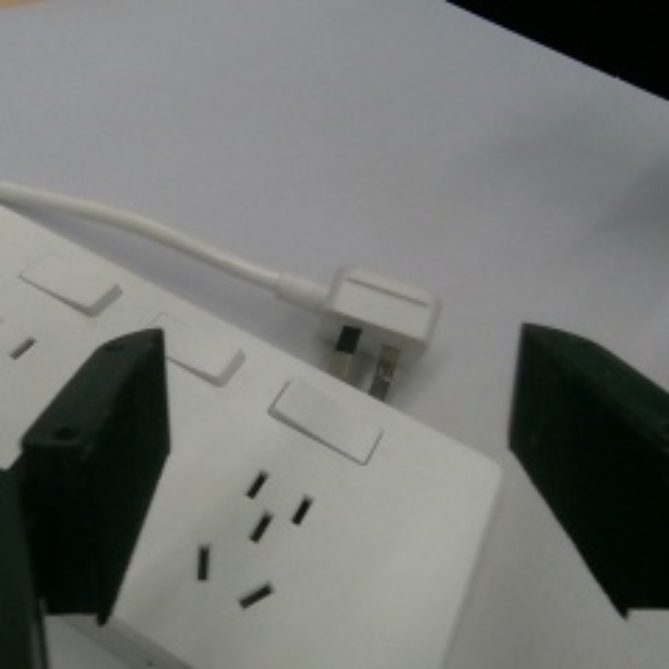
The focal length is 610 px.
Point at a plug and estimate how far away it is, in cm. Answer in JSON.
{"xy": [380, 321], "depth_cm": 18.5}
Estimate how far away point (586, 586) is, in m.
0.170
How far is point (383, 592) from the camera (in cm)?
13.7
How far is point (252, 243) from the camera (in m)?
0.245
